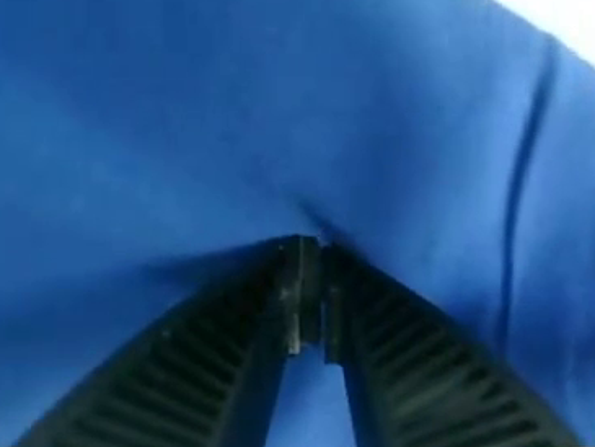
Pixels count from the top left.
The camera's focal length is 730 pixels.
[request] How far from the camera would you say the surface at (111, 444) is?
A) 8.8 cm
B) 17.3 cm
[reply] A)
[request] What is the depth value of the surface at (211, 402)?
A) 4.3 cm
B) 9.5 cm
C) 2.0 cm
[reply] B)
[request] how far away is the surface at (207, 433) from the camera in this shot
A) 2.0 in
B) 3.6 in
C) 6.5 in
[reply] B)
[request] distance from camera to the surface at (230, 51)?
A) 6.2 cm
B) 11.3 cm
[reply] B)
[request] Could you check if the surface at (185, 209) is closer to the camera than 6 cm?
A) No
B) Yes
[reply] A)
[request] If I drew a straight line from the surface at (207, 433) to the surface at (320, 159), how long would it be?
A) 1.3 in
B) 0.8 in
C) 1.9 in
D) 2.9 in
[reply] C)
